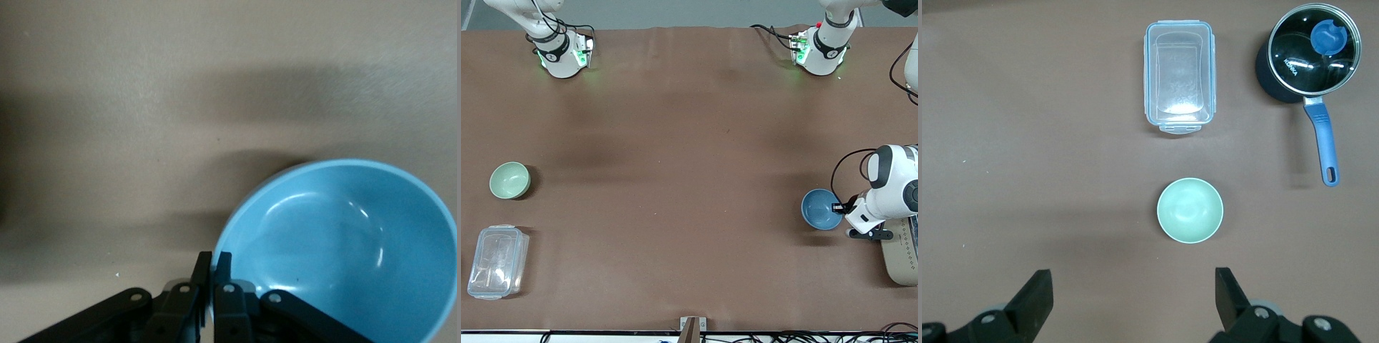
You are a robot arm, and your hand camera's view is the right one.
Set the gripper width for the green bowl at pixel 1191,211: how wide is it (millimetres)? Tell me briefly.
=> 137 mm
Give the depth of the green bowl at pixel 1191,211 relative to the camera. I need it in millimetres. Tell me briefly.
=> Estimated at 597 mm.
